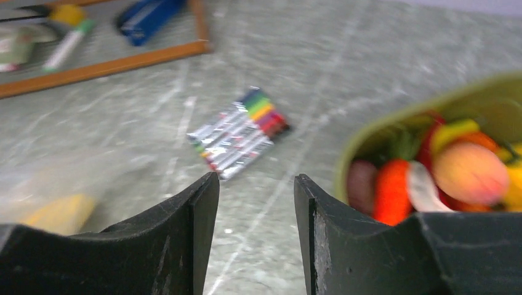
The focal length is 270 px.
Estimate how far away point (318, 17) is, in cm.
51.0
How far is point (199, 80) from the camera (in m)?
0.481
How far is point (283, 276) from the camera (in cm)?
38.2
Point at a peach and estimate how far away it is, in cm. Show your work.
Location: (470, 170)
Edges: (458, 200), (484, 147)
Span in pixels = √((484 - 458)² + (200 - 147)²) = 59 px
True span ≈ 6.4 cm
Distance from the camera = focal length · true span / span in pixels = 270 · 6.4 / 59 = 29.3 cm
